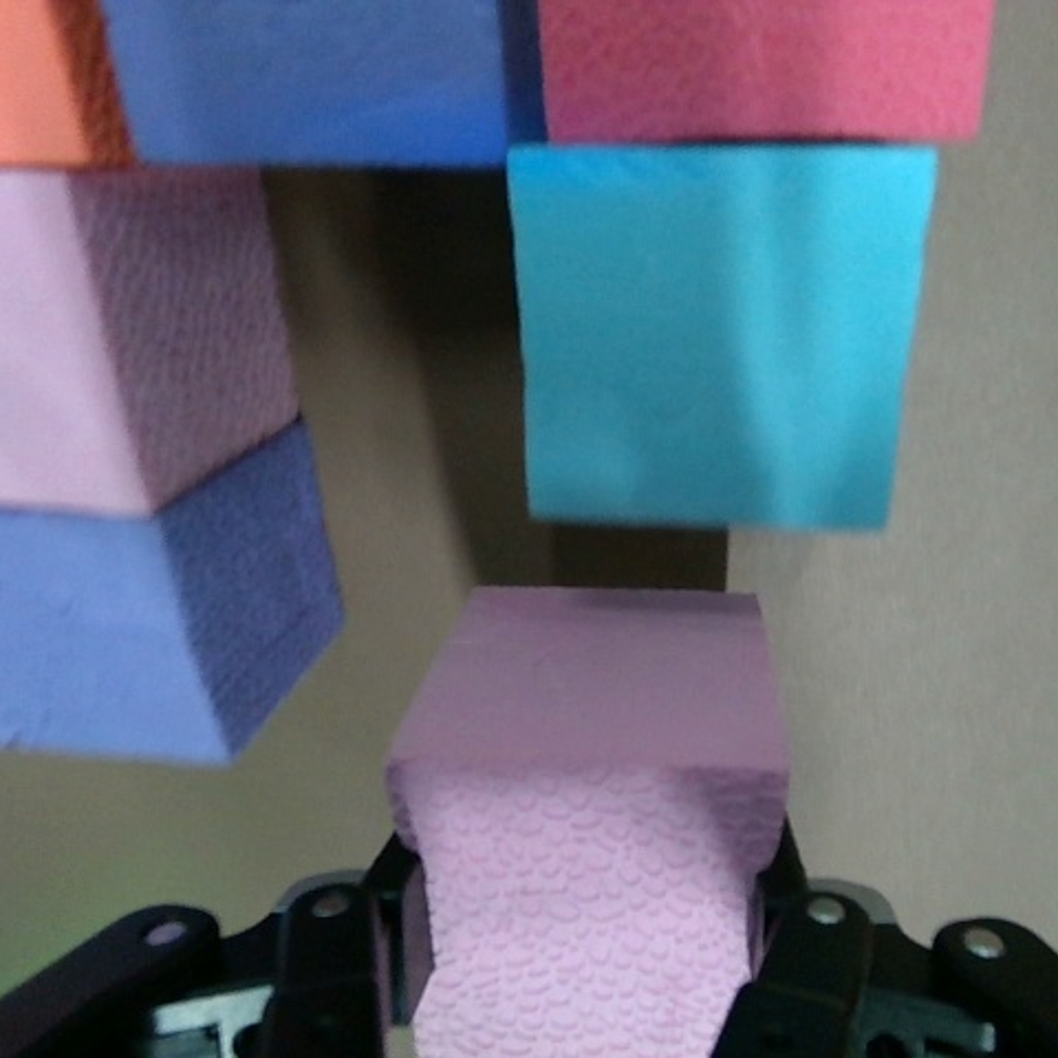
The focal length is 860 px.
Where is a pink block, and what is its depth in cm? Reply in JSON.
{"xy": [640, 71], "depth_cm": 11.5}
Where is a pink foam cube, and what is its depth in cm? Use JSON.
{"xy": [587, 761], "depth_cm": 12.3}
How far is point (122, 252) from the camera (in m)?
0.14
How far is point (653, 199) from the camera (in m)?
0.12
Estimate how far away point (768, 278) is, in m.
0.12
